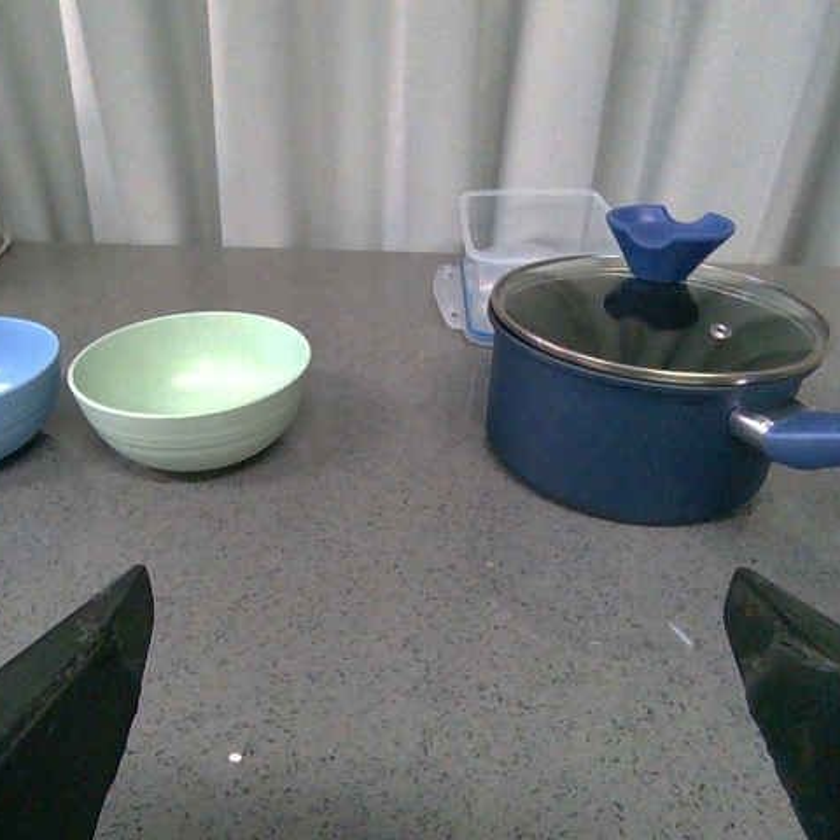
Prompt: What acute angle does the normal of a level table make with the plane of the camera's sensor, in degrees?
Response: 30

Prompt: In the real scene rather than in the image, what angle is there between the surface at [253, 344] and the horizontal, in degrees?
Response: 72

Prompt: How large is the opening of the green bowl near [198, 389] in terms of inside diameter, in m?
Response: 0.129

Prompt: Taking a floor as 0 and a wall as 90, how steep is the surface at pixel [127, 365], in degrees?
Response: 67

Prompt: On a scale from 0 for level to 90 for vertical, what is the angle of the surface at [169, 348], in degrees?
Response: 70

